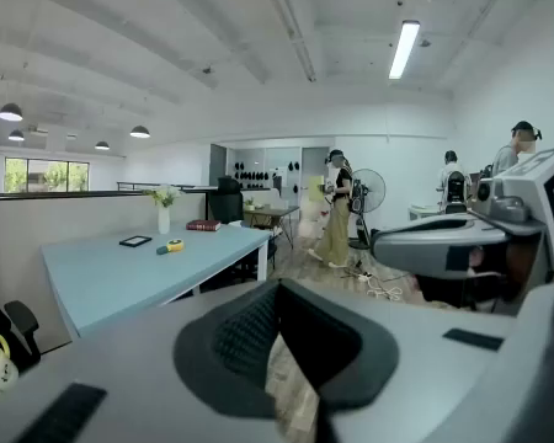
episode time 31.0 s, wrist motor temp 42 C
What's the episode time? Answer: The episode time is 31.0 s.
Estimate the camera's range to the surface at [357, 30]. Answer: 5.6 feet
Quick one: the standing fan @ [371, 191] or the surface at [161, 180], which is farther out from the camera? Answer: the surface at [161, 180]
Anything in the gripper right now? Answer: Nothing, it looks empty
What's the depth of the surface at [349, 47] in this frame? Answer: 7.0 feet
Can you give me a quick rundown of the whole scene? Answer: It's a bright indoor workspace with white walls, a light blue table on the left, and pendant lamps hanging near the windows. A few people wearing dark headgear are standing toward the back and right, with cables on the floor. Large grey and black equipment fills the foreground and right side.
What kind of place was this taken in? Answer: An indoor office or lab workspace
